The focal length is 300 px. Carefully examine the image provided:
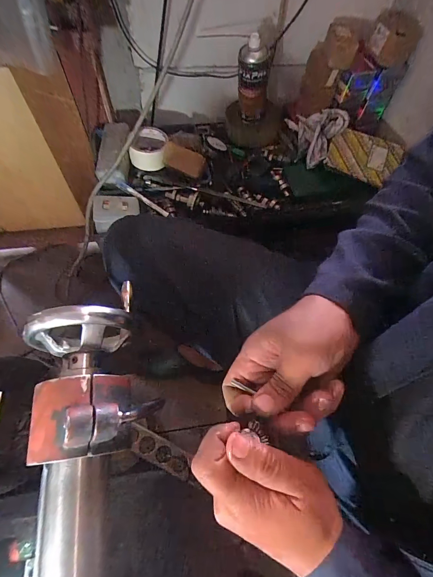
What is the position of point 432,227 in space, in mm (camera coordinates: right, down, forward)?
(196, -55, 271)

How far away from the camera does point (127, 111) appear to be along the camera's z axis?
745 millimetres

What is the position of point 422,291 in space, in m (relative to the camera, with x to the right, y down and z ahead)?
(0.188, 0.003, 0.273)

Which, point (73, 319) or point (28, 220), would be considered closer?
point (73, 319)

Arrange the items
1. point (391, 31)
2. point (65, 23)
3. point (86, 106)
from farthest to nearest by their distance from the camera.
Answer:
point (86, 106) > point (391, 31) > point (65, 23)

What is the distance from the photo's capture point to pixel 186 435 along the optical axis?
0.803 metres

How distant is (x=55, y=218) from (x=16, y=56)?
0.702 meters

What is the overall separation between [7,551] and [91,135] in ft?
2.616

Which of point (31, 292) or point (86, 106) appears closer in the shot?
point (86, 106)

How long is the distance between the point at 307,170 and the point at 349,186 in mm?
102

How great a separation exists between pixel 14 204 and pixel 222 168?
766 mm

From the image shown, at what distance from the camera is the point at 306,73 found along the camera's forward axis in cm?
71.9

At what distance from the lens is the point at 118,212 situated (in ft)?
1.937

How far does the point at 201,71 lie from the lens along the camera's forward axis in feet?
2.264

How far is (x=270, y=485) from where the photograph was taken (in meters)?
0.203

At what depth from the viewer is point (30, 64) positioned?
18.44 inches

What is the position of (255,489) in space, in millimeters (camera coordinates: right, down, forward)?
(27, 137, 204)

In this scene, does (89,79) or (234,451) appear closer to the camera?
(234,451)

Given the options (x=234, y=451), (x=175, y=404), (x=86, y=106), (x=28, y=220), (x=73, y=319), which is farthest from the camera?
(x=28, y=220)

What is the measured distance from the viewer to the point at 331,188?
2.233 feet

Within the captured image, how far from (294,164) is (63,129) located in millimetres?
571

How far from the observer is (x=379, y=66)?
0.639 metres

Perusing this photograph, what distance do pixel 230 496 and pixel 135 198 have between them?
0.567m
